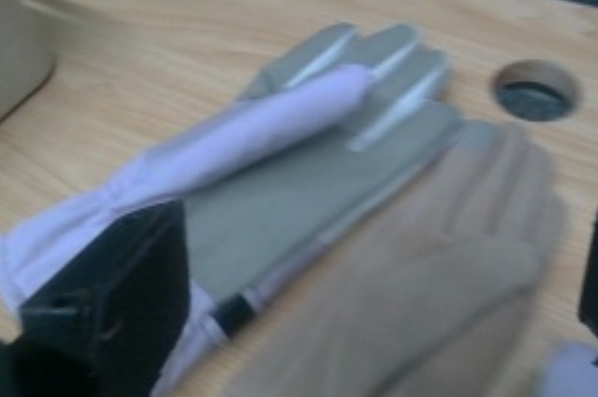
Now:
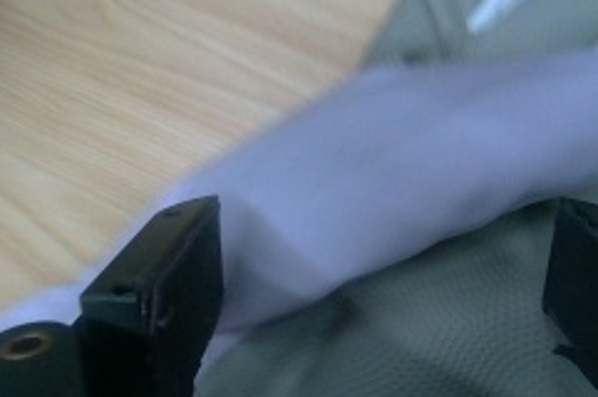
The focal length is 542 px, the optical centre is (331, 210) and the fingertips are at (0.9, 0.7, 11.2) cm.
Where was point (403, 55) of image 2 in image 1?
[249, 98]
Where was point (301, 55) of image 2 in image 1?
[211, 106]
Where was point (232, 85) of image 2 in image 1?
[176, 121]
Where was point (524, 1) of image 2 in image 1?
[310, 75]
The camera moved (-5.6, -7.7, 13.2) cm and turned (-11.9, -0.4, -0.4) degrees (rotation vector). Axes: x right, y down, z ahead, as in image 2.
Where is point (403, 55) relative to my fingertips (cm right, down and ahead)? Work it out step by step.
Match in image 1: (249, 98)
Lens distortion: small
Corrected for the turn = (249, 98) rotated by (11.9, 0.4, 0.4) degrees = (249, -27)
Disparity in x = 249 - 403 = -154 px
Pixels from centre = 249 - 331 = -82 px
Depth = (focal length * move right - pixels from centre * move ahead) / disparity = (542 * (-5.6) - (-82) * 13.2) / (-154) = (-3035.2 - (-1082.4)) / (-154) = -1952.8 / (-154) = 12.7 cm
Right of the camera = (x - centre x) * depth / focal length = (403 - 331) * 12.7 / 542 = 1.7 cm
Down from the camera = (y - centre y) * depth / focal length = (55 - 210) * 12.7 / 542 = -3.6 cm
From the fingertips = (right, down, depth) - fingertips = (1.7, -3.6, 12.7) - (0.9, 0.7, 11.2) = (0.8, -4.3, 1.5) cm
Between the fingers? no
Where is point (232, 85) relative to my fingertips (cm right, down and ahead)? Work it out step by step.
Match in image 1: (176, 121)
Lens distortion: small
Corrected for the turn = (176, 121) rotated by (11.9, 0.4, 0.4) degrees = (172, -1)
Disparity in y = -1 - 85 = -86 px
Pixels from centre = -1 - 210 = -211 px
Depth = (focal length * move down - pixels from centre * move ahead) / disparity = (542 * (-7.7) - (-211) * 13.2) / (-86) = (-4173.4 - (-2785.2)) / (-86) = -1388.2 / (-86) = 16.1 cm
Right of the camera = (x - centre x) * depth / focal length = (232 - 331) * 16.1 / 542 = -2.9 cm
Down from the camera = (y - centre y) * depth / focal length = (85 - 210) * 16.1 / 542 = -3.7 cm
From the fingertips = (right, down, depth) - fingertips = (-2.9, -3.7, 16.1) - (0.9, 0.7, 11.2) = (-3.8, -4.4, 4.9) cm
Between the fingers? no
